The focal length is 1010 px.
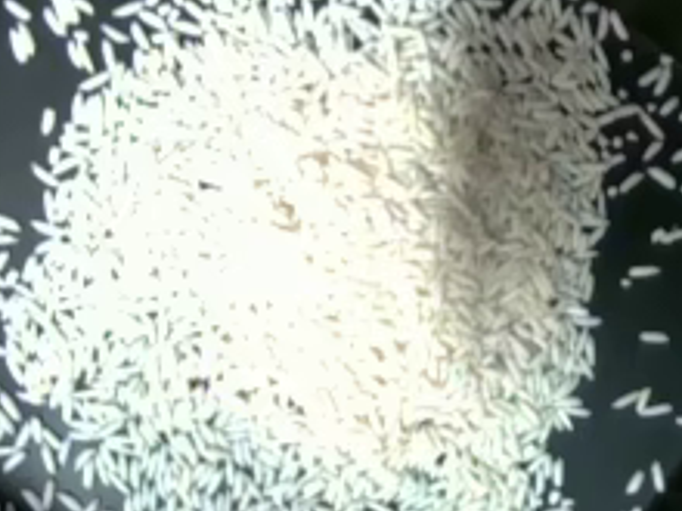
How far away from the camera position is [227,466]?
0.223 meters

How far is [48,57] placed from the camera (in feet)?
0.720

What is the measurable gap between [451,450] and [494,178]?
0.196 ft

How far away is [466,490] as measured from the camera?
0.218 m

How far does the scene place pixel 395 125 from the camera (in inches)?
8.31

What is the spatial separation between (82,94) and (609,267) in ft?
0.371

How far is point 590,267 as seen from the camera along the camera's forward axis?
210 mm

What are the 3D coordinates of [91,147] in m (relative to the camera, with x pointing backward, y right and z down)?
(-0.220, -0.049, -0.022)

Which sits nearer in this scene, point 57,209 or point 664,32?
point 664,32

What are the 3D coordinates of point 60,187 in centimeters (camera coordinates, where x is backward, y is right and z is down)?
(-22.2, -5.5, -1.3)

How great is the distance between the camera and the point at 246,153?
216 millimetres

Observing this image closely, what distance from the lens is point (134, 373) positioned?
0.734 ft

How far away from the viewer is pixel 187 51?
0.707 ft

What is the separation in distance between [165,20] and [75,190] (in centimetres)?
3.9

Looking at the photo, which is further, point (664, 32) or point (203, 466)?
point (203, 466)

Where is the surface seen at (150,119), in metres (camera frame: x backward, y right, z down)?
(-0.218, -0.037, -0.027)

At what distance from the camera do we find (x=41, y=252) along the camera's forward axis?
22.4 centimetres

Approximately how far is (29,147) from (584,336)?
0.120 metres

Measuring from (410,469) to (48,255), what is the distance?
87mm

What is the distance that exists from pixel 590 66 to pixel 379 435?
90mm
